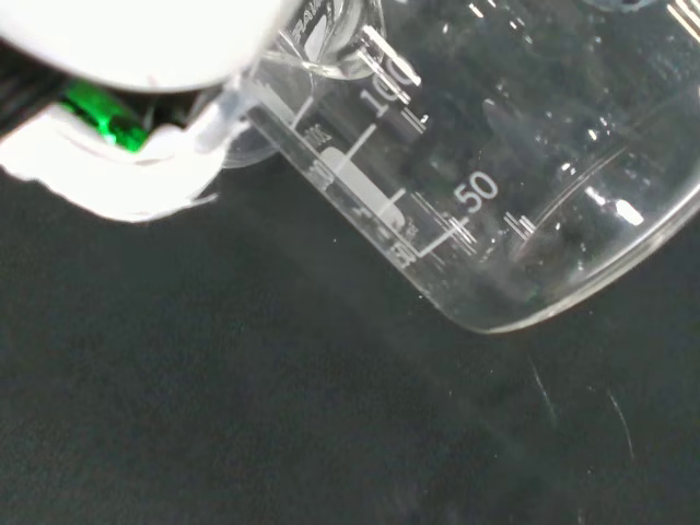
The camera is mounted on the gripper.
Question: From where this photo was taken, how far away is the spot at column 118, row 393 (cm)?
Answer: 23.6

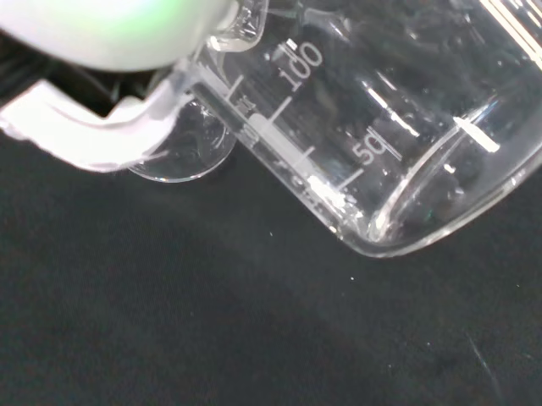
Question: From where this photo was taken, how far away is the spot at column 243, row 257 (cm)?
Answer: 23.2

